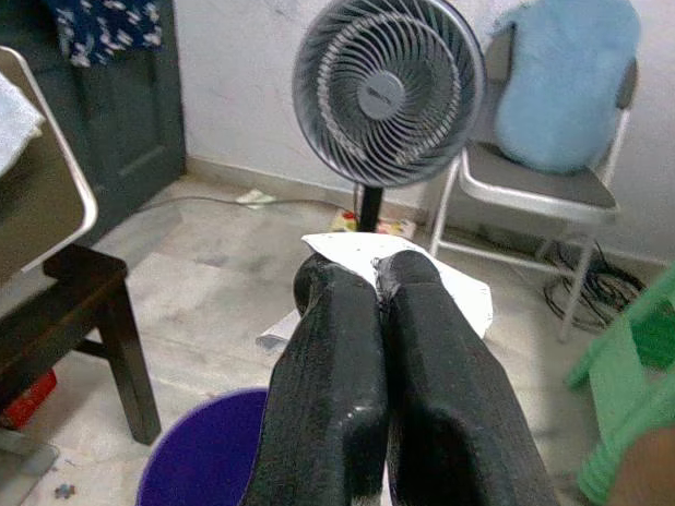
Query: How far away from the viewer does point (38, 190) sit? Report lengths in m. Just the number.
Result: 0.461
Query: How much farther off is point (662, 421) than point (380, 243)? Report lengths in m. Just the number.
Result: 0.624
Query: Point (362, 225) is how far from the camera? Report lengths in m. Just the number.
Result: 0.819
